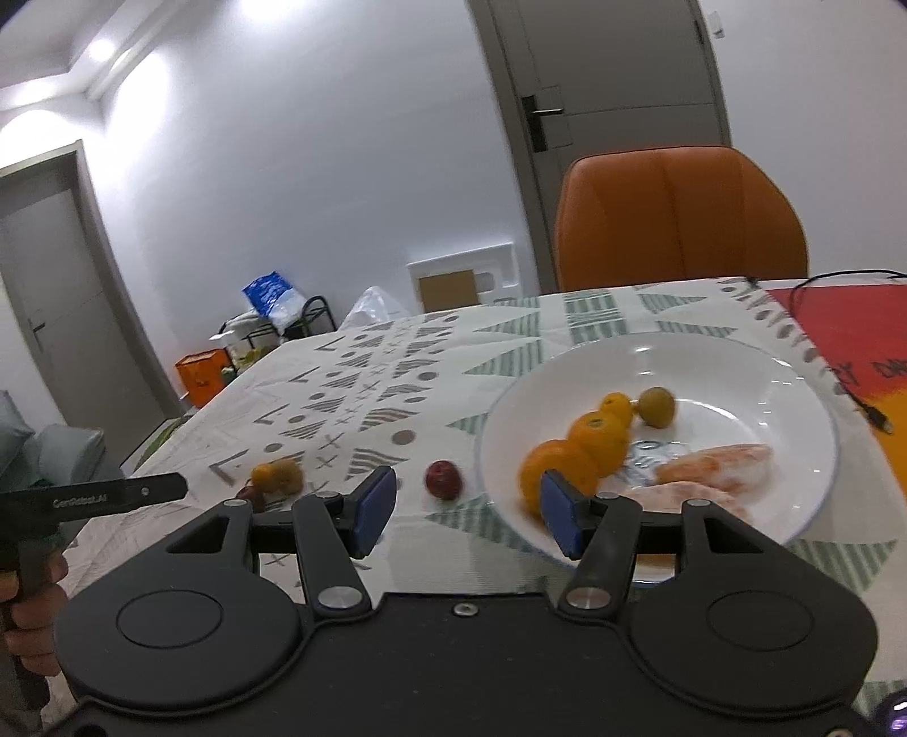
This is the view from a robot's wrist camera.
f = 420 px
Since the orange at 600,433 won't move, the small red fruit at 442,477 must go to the right in the image to meet it.
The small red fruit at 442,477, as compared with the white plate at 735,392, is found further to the left in the image.
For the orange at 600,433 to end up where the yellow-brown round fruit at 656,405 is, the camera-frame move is 0.047 m to the right, 0.013 m up and 0.026 m forward.
